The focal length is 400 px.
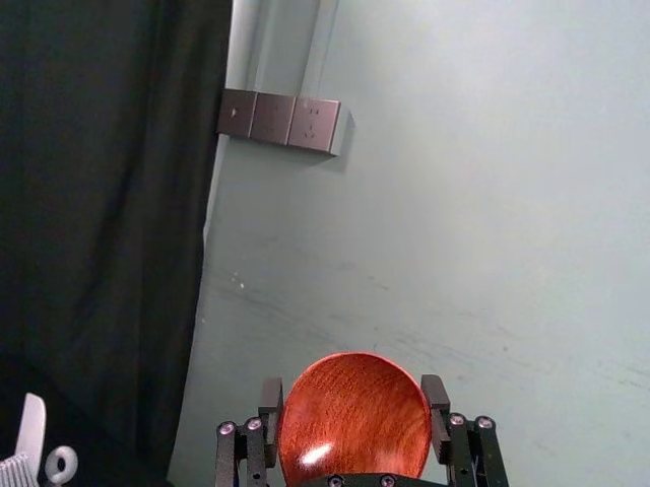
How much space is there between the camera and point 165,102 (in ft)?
2.411

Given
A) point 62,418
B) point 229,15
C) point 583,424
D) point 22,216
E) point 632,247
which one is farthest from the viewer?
point 229,15

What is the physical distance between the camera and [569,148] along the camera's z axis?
538 millimetres

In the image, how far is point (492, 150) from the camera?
58.5 centimetres

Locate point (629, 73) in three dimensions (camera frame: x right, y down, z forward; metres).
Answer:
(0.385, -0.217, 0.501)

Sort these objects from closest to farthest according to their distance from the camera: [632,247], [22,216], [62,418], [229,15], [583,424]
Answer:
1. [632,247]
2. [583,424]
3. [62,418]
4. [22,216]
5. [229,15]

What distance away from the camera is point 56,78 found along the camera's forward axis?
2.017 ft

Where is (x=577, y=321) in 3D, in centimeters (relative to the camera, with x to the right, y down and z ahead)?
(34.7, 10.5, 54.4)

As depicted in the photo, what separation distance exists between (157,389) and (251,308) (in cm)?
28.5

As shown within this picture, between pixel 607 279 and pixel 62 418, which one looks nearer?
pixel 607 279

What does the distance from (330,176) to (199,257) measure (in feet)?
1.109

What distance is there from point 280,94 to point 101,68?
0.972ft

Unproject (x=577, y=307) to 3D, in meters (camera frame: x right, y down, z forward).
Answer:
(0.347, 0.087, 0.543)

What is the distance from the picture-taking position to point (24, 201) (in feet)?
2.091

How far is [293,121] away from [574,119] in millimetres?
427

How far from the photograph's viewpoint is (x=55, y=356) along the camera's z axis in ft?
2.461

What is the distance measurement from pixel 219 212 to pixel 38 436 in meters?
0.649

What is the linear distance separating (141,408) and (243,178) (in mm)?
554

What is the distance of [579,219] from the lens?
53.7 cm

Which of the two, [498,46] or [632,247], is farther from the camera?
[498,46]

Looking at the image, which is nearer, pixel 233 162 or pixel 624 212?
pixel 624 212

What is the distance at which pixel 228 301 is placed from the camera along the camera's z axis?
2.771ft

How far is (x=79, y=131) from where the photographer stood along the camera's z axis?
659 mm
